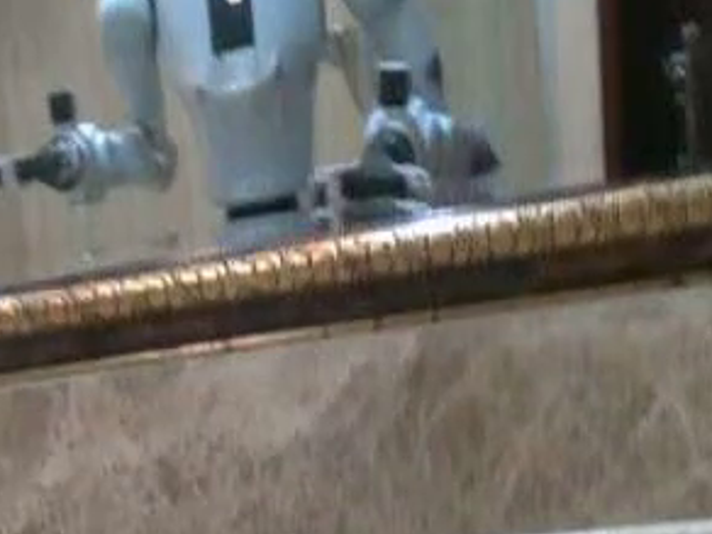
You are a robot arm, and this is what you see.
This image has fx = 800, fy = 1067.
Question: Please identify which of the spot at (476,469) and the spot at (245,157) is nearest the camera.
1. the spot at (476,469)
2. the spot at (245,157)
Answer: 1.

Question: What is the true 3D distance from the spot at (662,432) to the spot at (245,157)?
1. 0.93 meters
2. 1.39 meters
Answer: 1.

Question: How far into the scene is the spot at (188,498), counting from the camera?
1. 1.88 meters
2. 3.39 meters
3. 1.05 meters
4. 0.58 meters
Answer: 4.

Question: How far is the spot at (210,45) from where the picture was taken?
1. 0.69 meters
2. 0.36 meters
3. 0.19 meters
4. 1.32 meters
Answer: 4.

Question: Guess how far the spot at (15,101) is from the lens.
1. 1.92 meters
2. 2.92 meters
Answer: 2.

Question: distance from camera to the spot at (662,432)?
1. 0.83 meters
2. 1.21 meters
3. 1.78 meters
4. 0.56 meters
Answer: 4.

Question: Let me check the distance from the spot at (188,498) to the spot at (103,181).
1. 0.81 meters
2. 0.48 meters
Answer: 1.

